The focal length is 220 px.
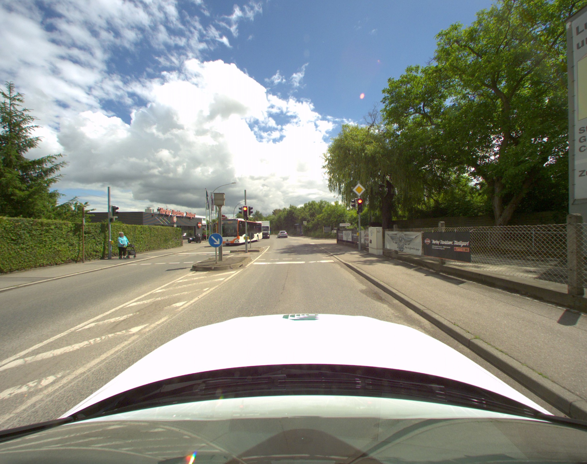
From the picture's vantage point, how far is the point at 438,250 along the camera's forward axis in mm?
6719

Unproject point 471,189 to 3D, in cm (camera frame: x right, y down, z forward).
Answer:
(1552, -361, 1965)

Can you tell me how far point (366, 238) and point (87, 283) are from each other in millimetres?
12607

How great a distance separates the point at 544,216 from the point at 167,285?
65.6 feet

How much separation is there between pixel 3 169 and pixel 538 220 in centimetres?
2940

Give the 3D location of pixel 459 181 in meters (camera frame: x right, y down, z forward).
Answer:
(15.47, -4.62, 20.99)

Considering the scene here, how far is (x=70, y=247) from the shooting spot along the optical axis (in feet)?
35.5

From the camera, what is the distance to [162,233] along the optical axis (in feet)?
62.0

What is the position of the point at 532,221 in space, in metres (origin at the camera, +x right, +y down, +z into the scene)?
(14.72, -0.59, 13.77)

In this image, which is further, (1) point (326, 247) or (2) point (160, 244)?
(2) point (160, 244)

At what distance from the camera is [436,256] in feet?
22.4

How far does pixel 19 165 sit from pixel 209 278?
45.6ft

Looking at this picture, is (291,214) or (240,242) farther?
(291,214)

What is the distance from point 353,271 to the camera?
25.1ft

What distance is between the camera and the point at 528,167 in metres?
10.9

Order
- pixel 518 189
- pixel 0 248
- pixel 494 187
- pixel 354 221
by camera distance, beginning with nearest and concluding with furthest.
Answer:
pixel 0 248 < pixel 518 189 < pixel 494 187 < pixel 354 221

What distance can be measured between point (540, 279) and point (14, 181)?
20638 millimetres

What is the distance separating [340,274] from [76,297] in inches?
282

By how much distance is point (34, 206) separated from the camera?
11277 millimetres

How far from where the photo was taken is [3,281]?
7553mm

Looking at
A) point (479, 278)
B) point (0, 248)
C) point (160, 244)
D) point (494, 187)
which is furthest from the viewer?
point (160, 244)

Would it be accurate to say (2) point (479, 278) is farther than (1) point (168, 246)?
No

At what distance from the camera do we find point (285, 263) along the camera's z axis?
9908mm
